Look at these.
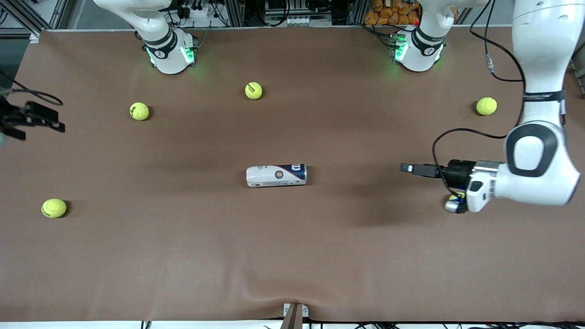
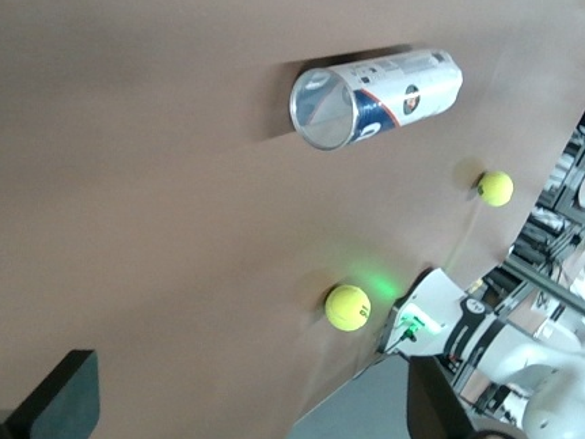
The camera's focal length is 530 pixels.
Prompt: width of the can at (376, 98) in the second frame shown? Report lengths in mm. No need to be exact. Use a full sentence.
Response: Width-wise, the can at (376, 98) in the second frame shown comes in at 70 millimeters.

